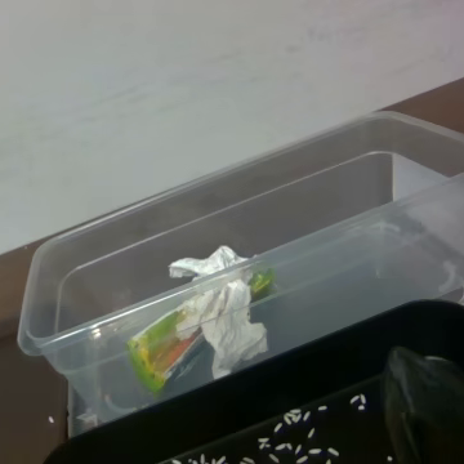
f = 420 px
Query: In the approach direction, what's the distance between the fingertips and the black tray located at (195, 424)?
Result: Approx. 113 mm
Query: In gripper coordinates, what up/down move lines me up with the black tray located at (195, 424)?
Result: 145 mm down
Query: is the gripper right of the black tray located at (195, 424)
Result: No
